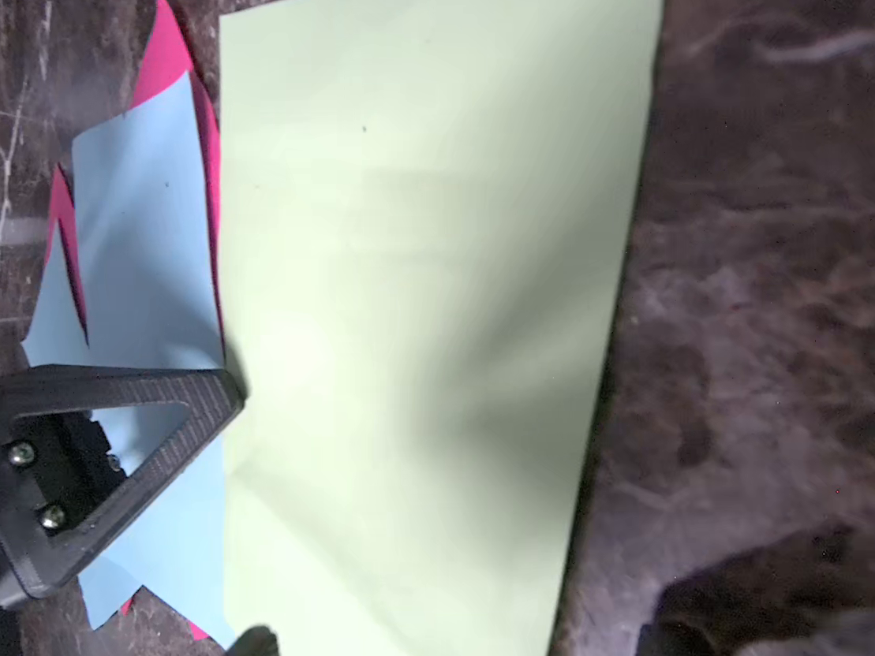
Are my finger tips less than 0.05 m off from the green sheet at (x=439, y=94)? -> no
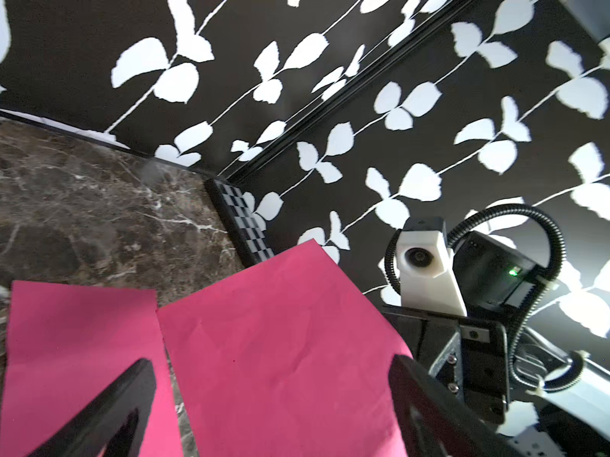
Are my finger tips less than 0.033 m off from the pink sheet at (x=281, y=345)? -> no
